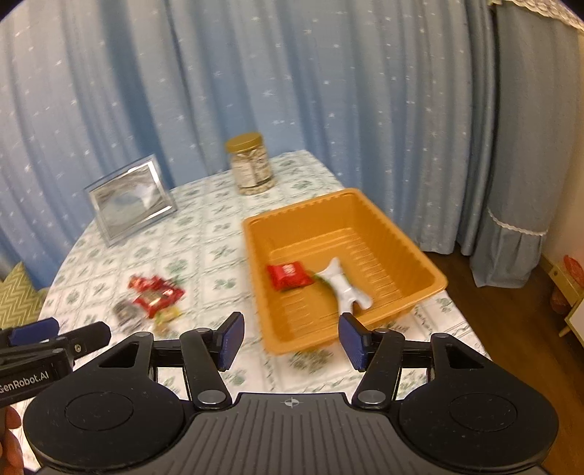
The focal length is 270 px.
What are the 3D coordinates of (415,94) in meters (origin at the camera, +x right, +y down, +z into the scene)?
(0.500, -0.637, 0.882)

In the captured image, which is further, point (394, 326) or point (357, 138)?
point (357, 138)

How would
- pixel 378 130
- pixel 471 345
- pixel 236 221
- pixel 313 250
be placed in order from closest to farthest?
pixel 471 345
pixel 313 250
pixel 236 221
pixel 378 130

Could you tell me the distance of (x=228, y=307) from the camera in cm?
40.3

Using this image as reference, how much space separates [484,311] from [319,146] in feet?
3.584

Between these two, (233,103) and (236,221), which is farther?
(233,103)

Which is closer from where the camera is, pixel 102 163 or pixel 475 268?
pixel 102 163

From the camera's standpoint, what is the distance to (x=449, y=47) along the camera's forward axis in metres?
0.730

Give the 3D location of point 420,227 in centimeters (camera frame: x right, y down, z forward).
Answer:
(68.8, -13.8, 134.0)

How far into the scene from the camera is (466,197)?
46.22 inches

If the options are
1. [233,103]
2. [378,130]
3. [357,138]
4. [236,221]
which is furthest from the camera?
[357,138]

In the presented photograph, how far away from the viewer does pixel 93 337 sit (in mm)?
150

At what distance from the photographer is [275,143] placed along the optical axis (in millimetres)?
861

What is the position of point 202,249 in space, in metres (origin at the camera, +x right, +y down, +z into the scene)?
(-0.179, -0.007, 0.530)

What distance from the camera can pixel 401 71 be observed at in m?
0.799

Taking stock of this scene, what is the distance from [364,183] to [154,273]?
89.4 centimetres

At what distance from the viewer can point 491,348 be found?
0.925 meters

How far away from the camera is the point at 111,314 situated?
1.414ft

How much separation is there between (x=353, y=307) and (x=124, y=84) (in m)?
0.946

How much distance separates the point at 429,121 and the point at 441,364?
1240mm

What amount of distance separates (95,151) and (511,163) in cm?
157.9

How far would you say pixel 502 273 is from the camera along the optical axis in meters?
1.081

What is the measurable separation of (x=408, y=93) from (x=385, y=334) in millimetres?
1107
